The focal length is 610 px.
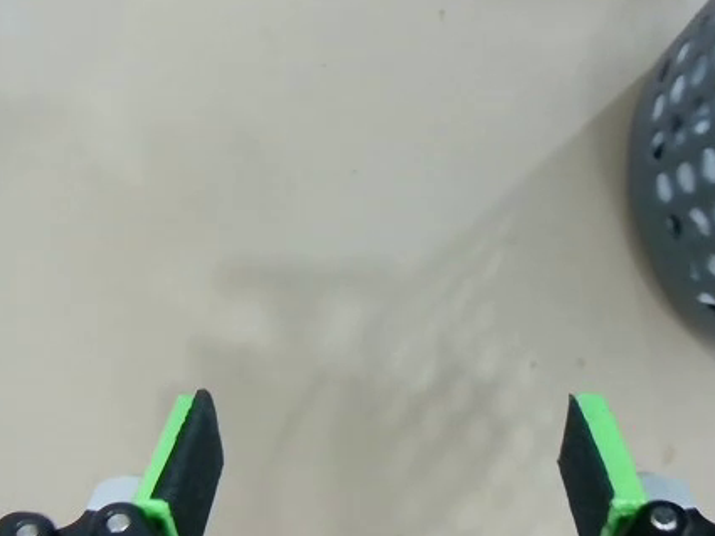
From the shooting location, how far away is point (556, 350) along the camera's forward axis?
291 mm

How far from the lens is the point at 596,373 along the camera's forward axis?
0.293 metres

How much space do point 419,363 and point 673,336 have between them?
143mm

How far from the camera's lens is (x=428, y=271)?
0.939ft

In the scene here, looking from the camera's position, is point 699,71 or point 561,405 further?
point 561,405

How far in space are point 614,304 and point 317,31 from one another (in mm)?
207

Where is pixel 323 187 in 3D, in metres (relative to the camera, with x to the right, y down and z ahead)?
(-0.016, -0.038, 0.283)

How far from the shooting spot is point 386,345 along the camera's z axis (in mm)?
282

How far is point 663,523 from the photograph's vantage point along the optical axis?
84 millimetres

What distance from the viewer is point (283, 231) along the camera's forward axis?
0.918 feet

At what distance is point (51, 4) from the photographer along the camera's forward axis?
27.3cm

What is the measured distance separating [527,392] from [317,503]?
0.115m

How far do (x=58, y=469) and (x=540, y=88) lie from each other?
311 millimetres

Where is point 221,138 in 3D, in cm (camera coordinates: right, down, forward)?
(-6.5, -6.1, 27.9)

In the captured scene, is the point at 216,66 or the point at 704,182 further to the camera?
the point at 216,66

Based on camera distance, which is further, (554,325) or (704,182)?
(554,325)

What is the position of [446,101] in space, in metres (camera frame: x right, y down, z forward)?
(0.044, -0.083, 0.293)

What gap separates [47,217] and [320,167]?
0.443ft

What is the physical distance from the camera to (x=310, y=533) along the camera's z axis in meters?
0.272

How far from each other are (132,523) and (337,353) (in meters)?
0.191

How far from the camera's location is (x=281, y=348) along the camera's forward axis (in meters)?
0.276
